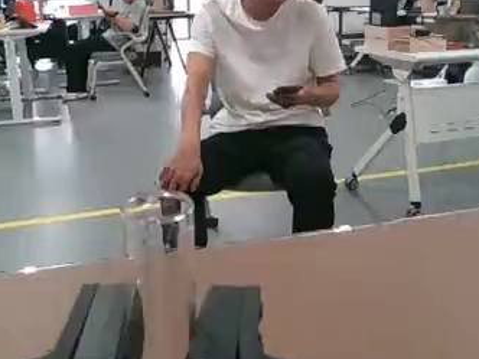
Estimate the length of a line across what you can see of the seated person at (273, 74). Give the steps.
Actual span ≈ 47.9 cm
Edges: (185, 69), (340, 79)
Span in pixels = √((340 - 185)² + (79 - 69)²) = 155 px
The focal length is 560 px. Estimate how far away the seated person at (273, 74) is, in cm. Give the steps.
Depth = focal length × actual span / span in pixels = 560 × 47.9 / 155 = 173.1 cm
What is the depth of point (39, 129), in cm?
420.1
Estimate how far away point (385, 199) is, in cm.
270.7
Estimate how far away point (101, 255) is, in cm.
231.1
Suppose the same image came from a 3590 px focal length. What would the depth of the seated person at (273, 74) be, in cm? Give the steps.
Depth = focal length × actual span / span in pixels = 3590 × 47.9 / 155 = 1109.4 cm
